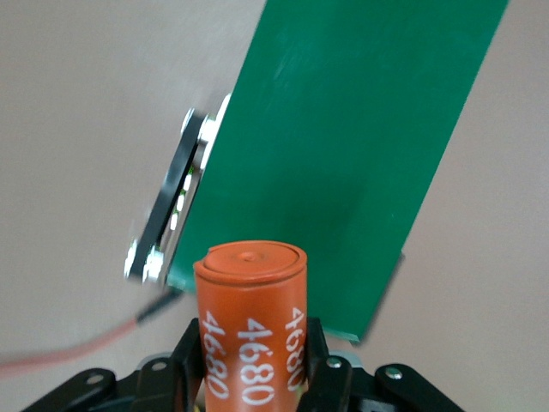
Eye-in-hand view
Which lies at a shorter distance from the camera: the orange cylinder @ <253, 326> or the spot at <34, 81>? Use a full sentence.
Between the orange cylinder @ <253, 326> and the spot at <34, 81>, the lens is nearest to the orange cylinder @ <253, 326>.

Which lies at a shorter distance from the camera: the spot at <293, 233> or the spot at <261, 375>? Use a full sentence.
Between the spot at <293, 233> and the spot at <261, 375>, the lens is nearest to the spot at <261, 375>.

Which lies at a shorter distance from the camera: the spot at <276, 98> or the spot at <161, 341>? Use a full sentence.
Between the spot at <276, 98> and the spot at <161, 341>, the lens is nearest to the spot at <276, 98>.

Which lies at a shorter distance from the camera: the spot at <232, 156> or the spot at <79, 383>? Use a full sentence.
Between the spot at <232, 156> and the spot at <79, 383>, the lens is nearest to the spot at <79, 383>.

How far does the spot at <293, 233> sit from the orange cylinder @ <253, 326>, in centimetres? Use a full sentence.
distance from the orange cylinder @ <253, 326> to the spot at <293, 233> is roughly 11.8 cm

